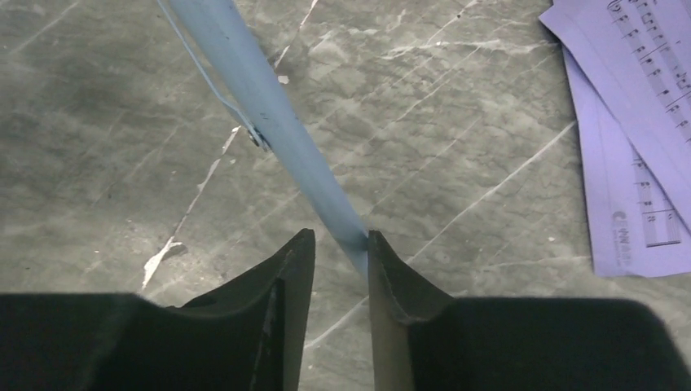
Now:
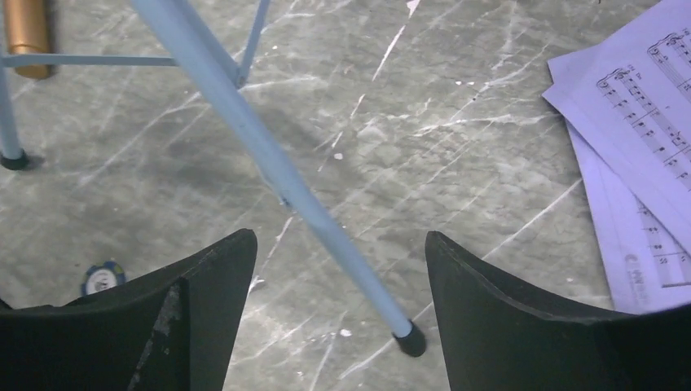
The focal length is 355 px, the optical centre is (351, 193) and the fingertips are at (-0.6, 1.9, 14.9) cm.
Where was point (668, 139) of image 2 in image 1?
[673, 81]
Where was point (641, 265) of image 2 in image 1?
[629, 223]
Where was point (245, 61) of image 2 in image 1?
out of view
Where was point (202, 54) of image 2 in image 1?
out of view
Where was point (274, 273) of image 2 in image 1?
[195, 233]
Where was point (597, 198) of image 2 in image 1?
[591, 146]
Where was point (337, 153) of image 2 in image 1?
[282, 75]
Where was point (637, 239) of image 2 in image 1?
[628, 194]
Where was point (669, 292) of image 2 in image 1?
[653, 252]
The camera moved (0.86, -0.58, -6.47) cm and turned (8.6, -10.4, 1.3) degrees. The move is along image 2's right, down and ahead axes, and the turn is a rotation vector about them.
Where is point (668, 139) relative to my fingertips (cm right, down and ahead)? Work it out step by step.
In image 1: (673, 81)
Lens distortion: small
Corrected for the turn = (673, 81) rotated by (-8.6, 10.4, -1.3) degrees = (794, 111)
Parallax in x = 794 - 668 = 126 px
Pixels from centre = 794 - 351 = 443 px
Depth = (focal length · move right - pixels from centre · move ahead) / parallax = (355 · 0.86 - 443 · (-6.47)) / 126 = (305.3 - (-2866.21)) / 126 = 3171.51 / 126 = 25.2 cm
Right of the camera ≈ 22.8 cm
Down from the camera ≈ -3.9 cm
From the fingertips = (right, down, depth) - fingertips = (22.8, -3.9, 25.2) - (-0.6, 1.9, 14.9) = (23.4, -5.8, 10.3) cm
Between the fingers? no
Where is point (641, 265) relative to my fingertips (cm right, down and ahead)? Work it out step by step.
In image 1: (629, 223)
Lens distortion: small
Corrected for the turn = (629, 223) rotated by (-8.6, 10.4, -1.3) degrees = (763, 280)
Parallax in x = 763 - 641 = 122 px
Pixels from centre = 763 - 351 = 412 px
Depth = (focal length · move right - pixels from centre · move ahead) / parallax = (355 · 0.86 - 412 · (-6.47)) / 122 = (305.3 - (-2665.64)) / 122 = 2970.94 / 122 = 24.4 cm
Right of the camera ≈ 20.2 cm
Down from the camera ≈ 5.0 cm
From the fingertips = (right, down, depth) - fingertips = (20.2, 5.0, 24.4) - (-0.6, 1.9, 14.9) = (20.8, 3.1, 9.5) cm
Between the fingers? no
